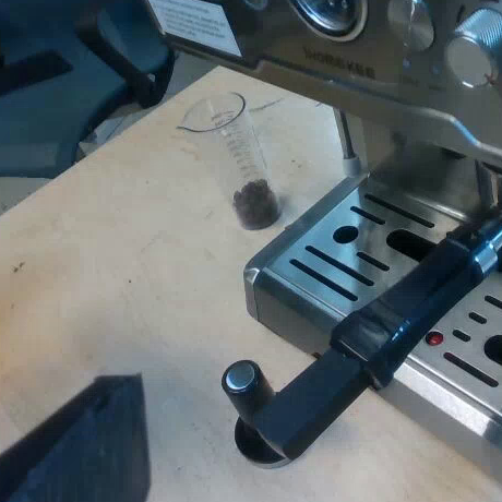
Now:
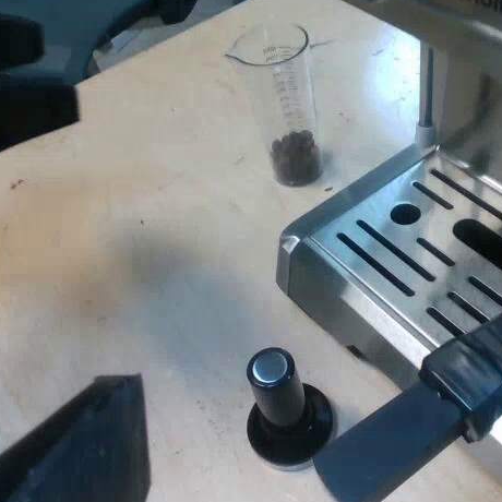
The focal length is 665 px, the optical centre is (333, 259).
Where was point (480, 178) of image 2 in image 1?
[407, 195]
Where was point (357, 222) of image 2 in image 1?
[306, 247]
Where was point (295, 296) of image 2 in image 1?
[264, 320]
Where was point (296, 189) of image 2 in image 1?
[260, 231]
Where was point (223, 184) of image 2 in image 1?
[196, 238]
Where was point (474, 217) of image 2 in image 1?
[403, 227]
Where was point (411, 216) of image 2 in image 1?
[351, 235]
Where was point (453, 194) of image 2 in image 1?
[384, 211]
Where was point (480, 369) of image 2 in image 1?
[373, 331]
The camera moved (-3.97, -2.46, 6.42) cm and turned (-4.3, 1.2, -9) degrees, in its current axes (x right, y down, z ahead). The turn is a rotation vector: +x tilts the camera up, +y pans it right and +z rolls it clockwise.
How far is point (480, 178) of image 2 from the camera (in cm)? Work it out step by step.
Same point in image 1: (407, 195)
Lens distortion: small
With the camera's turn undone = (407, 195) rotated by (4.3, -1.2, 9) degrees = (407, 156)
Shift in x = 407 - 480 = -73 px
Pixels from centre = 407 - 333 = 74 px
Depth = (focal length * move right - pixels from centre * move ahead) / shift = (665 * (-3.97) - 74 * 6.42) / (-73) = (-2640.05 - 475.08) / (-73) = -3115.13 / (-73) = 42.7 cm
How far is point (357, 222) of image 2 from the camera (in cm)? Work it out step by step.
Same point in image 1: (306, 247)
Lens distortion: small
With the camera's turn undone = (306, 247) rotated by (4.3, -1.2, 9) degrees = (298, 192)
Shift in x = 298 - 357 = -59 px
Pixels from centre = 298 - 333 = -35 px
Depth = (focal length * move right - pixels from centre * move ahead) / shift = (665 * (-3.97) - (-35) * 6.42) / (-59) = (-2640.05 - (-224.7)) / (-59) = -2415.35 / (-59) = 40.9 cm
